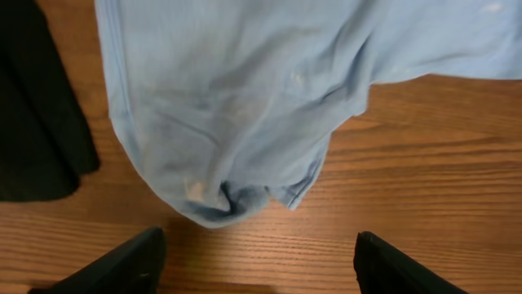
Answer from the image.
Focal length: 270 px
Operator: To reach the black garment at (47,152), does the light blue shirt at (240,76) need to go left or right, judging by the image?
Robot: left
Operator: Is it true that advancing the gripper 20 centimetres would make its fingertips overshoot the black garment at (47,152)? (Y/N)
Robot: Y.
Operator: If the gripper moves 30 centimetres straight forward, do its fingertips overshoot the position level with the light blue shirt at (240,76)? (Y/N)
Robot: Y.
